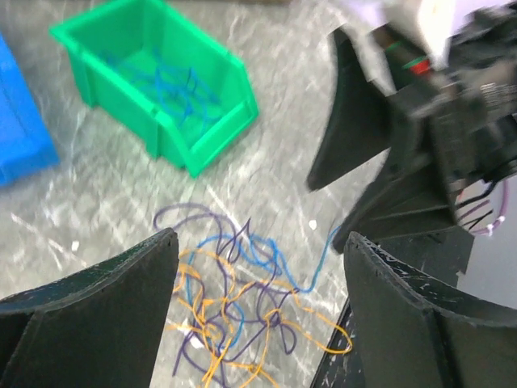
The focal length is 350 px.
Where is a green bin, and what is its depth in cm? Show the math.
Position in the image: (134, 31)
Edges: (116, 119), (192, 24)
Size in pixels = √((192 - 116)² + (119 - 24)²) = 122 px
Real size ≈ 13.0 cm
Depth = focal length × real size / size in pixels = 350 × 13.0 / 122 = 37.3 cm
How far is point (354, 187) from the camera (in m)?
0.45
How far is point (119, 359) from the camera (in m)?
0.09
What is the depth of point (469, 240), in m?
0.47
